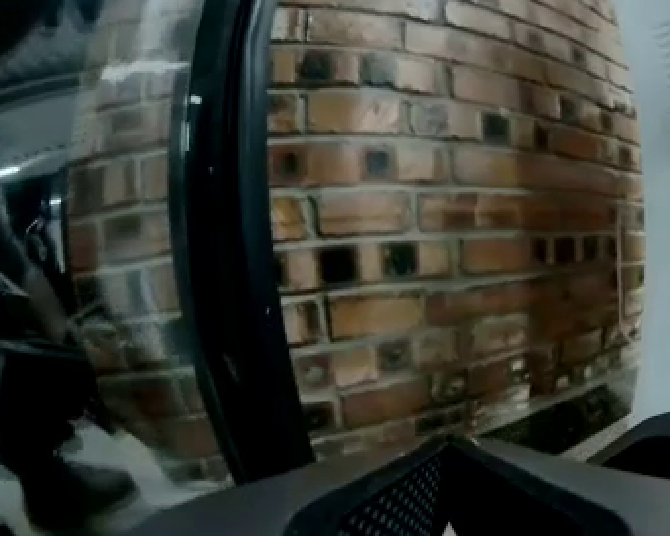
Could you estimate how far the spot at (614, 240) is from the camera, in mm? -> Approximately 369 millimetres
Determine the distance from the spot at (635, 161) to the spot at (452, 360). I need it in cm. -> Approximately 54.4 centimetres
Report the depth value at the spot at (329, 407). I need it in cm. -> Approximately 35.3 centimetres
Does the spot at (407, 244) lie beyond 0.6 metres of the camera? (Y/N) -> N
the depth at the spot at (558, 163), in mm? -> Approximately 357 millimetres
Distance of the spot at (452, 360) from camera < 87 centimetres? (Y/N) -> Y
